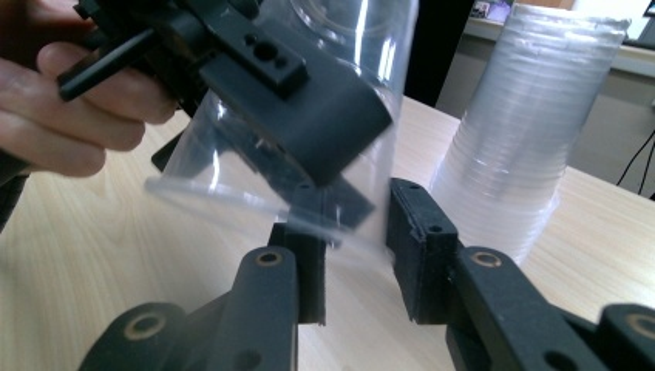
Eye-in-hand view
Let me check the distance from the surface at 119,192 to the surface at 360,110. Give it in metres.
0.301

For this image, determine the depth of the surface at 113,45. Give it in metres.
0.095

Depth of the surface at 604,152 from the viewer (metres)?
1.241

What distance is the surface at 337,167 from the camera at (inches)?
2.8

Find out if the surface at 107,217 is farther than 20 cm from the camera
yes

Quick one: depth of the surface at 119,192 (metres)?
0.300

